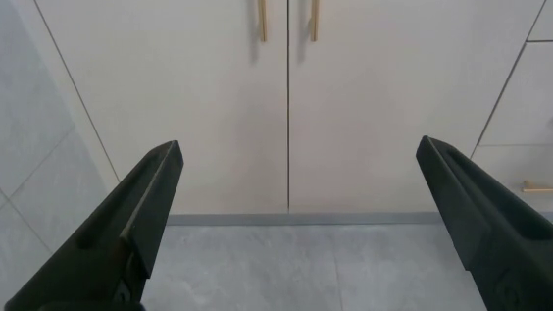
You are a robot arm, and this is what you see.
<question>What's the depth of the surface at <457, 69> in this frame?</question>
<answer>Maybe 58.8 centimeters.</answer>
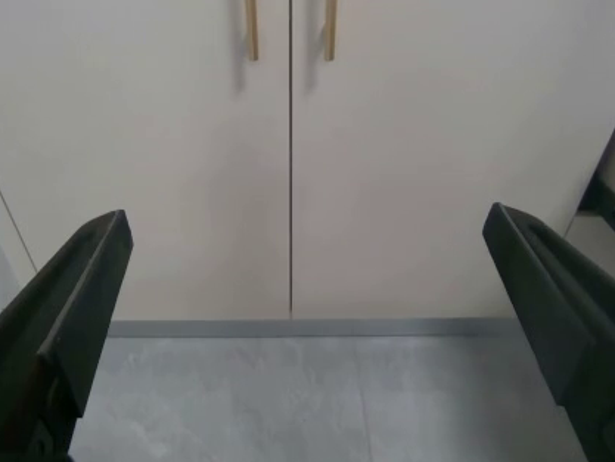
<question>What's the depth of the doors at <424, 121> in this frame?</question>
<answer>Maybe 62.0 centimeters.</answer>
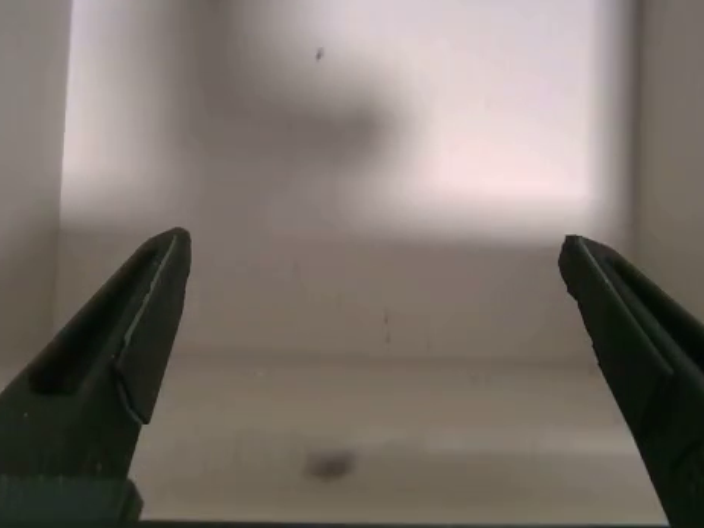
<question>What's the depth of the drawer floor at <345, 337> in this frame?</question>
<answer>Maybe 30.7 centimeters.</answer>
